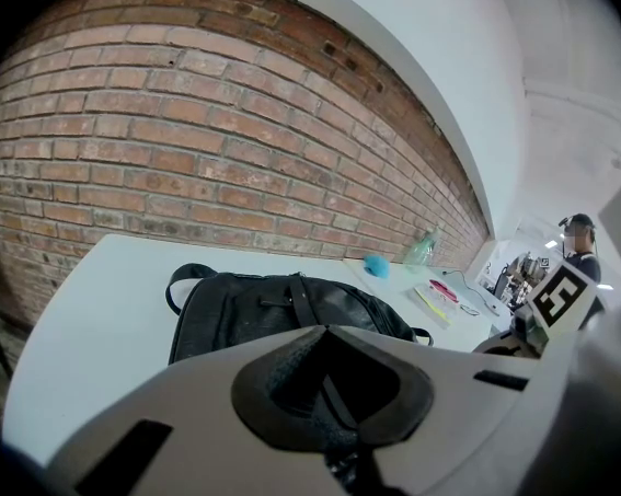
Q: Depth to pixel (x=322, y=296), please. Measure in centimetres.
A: 24.4 centimetres
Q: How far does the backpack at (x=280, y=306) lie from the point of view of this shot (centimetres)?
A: 20.2 centimetres
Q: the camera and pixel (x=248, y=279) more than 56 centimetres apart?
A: no
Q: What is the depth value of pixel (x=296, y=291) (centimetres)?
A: 22.6 centimetres
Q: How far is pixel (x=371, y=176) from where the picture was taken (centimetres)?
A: 53.3 centimetres
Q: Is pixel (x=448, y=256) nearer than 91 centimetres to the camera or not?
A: no
